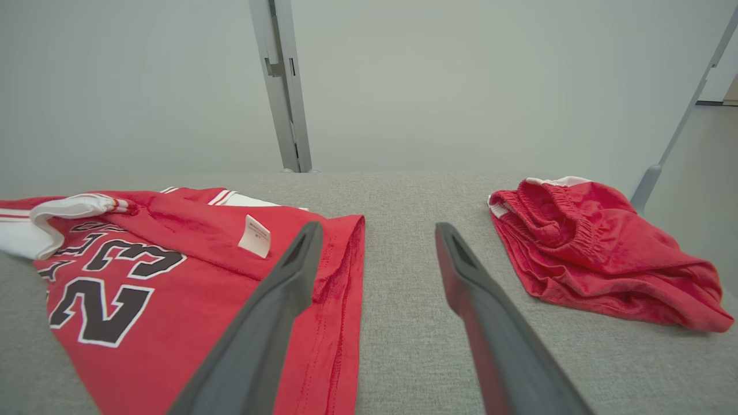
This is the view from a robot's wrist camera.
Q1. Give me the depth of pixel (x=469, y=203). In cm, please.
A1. 35.3

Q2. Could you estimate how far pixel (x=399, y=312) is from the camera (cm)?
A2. 21.8

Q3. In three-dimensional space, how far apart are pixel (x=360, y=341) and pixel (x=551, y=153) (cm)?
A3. 76.6

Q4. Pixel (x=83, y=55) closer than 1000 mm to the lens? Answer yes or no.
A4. yes

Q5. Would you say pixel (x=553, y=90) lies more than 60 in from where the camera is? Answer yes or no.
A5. no

